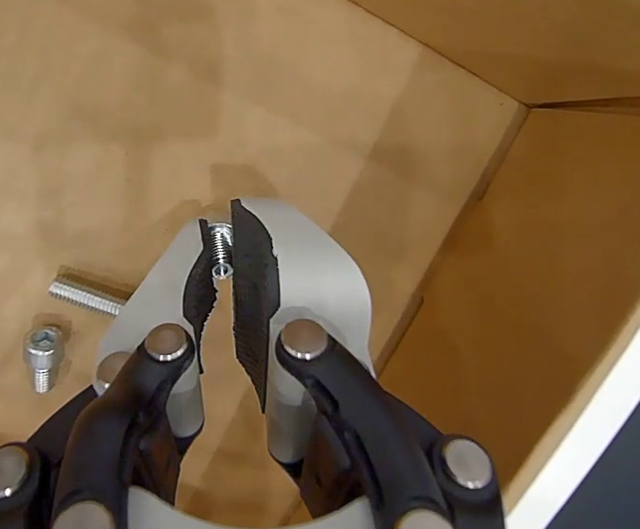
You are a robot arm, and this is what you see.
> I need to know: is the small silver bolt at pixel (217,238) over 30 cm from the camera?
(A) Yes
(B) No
B
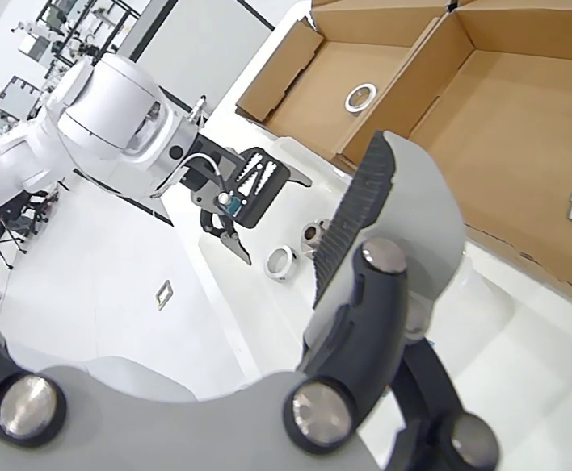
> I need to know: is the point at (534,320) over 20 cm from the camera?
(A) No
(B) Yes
B
